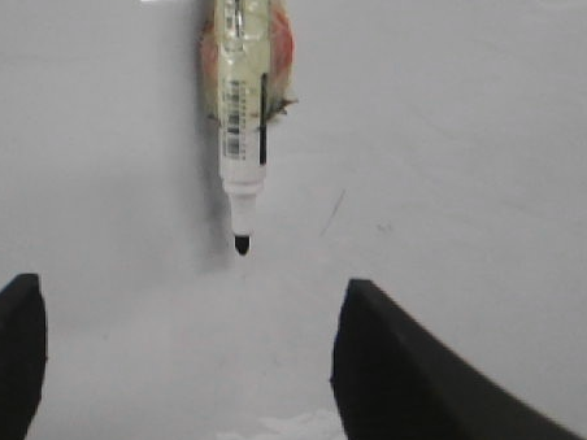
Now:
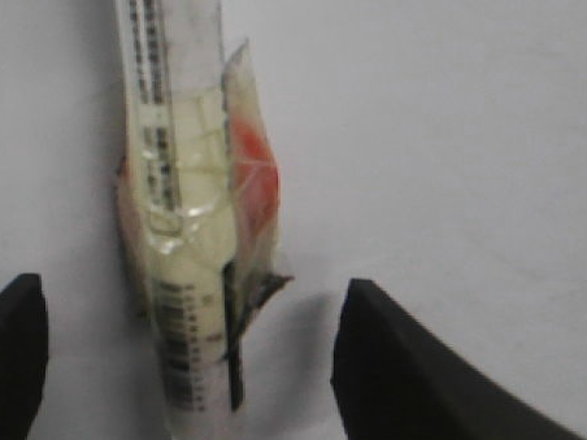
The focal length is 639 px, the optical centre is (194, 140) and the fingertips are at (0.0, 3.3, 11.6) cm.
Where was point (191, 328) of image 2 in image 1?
[242, 107]
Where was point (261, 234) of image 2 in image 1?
[281, 73]
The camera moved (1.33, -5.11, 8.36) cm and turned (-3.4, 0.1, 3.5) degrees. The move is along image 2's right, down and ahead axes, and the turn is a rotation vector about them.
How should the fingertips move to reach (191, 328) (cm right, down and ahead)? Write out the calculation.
Match in image 1: (242, 107)
Lens distortion: small
Without the rotation = (242, 107) rotated by (3.4, -0.1, -3.5) degrees = (238, 66)
Disparity in y = 66 − 328 = -262 px
Pixels from centre = 66 − 140 = -74 px
Depth = (focal length × move down − pixels from centre × move ahead) ÷ disparity = (639 × (-5.11) − (-74) × 8.36) ÷ (-262) = (-3265.29 − (-618.64)) ÷ (-262) = -2646.65 ÷ (-262) = 10.1 cm
Right of the camera = (x − centre x) × depth ÷ focal length = (191 − 194) × 10.1 ÷ 639 = 0.0 cm
Down from the camera = (y − centre y) × depth ÷ focal length = (328 − 140) × 10.1 ÷ 639 = 3.0 cm
From the fingertips = (right, down, depth) − fingertips = (0.0, 3.0, 10.1) − (0.0, 3.3, 11.6) = (0.0, -0.3, -1.5) cm
Is that point where the fingertips would close? yes
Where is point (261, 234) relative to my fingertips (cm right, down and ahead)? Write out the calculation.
Match in image 1: (281, 73)
Lens distortion: small
Without the rotation = (281, 73) rotated by (3.4, -0.1, -3.5) degrees = (275, 29)
Disparity in y = 29 − 234 = -205 px
Pixels from centre = 29 − 140 = -111 px
Depth = (focal length × move down − pixels from centre × move ahead) ÷ disparity = (639 × (-5.11) − (-111) × 8.36) ÷ (-205) = (-3265.29 − (-927.96)) ÷ (-205) = -2337.33 ÷ (-205) = 11.4 cm
Right of the camera = (x − centre x) × depth ÷ focal length = (261 − 194) × 11.4 ÷ 639 = 1.2 cm
Down from the camera = (y − centre y) × depth ÷ focal length = (234 − 140) × 11.4 ÷ 639 = 1.7 cm
From the fingertips = (right, down, depth) − fingertips = (1.2, 1.7, 11.4) − (0.0, 3.3, 11.6) = (1.2, -1.6, -0.2) cm
Is that point where the fingertips would close? maybe
